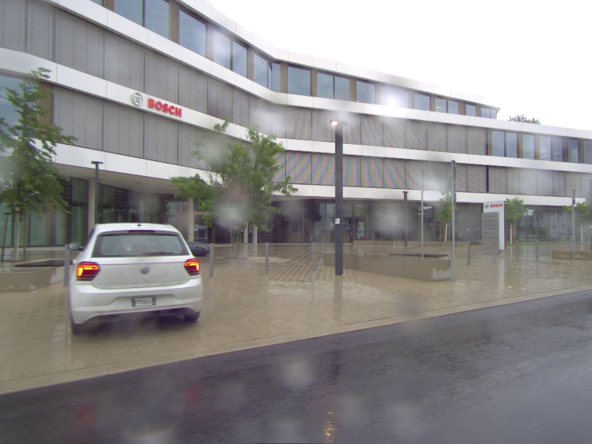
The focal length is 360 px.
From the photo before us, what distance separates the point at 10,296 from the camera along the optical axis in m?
7.32

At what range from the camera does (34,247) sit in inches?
750

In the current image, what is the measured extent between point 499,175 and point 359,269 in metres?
39.1

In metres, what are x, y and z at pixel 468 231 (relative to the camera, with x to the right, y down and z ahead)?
(20.22, 1.10, 43.28)

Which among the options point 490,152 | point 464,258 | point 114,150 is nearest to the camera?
point 464,258

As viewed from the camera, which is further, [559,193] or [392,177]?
[559,193]

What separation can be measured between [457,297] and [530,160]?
45.9 metres

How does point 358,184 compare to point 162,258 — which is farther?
point 358,184

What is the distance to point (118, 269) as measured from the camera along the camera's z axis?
14.8 feet

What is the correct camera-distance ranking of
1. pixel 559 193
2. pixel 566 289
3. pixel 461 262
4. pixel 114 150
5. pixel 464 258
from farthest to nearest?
pixel 559 193
pixel 114 150
pixel 464 258
pixel 461 262
pixel 566 289

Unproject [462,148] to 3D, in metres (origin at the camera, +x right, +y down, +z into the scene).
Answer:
(19.01, -8.12, 42.21)

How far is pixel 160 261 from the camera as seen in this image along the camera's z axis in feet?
15.7

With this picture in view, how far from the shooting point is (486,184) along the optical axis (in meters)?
43.3

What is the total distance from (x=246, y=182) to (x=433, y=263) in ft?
27.2

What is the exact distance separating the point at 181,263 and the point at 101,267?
39.0 inches

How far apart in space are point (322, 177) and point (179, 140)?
49.5 feet

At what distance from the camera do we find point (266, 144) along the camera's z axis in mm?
14800

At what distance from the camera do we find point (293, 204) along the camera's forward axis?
143 feet

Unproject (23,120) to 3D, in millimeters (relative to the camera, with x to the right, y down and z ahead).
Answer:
(-10163, -3648, 13348)

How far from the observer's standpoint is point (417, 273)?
10.3 m

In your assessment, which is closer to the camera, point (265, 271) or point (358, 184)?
point (265, 271)

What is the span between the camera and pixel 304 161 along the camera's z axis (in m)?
36.0

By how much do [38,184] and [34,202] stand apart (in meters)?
0.64
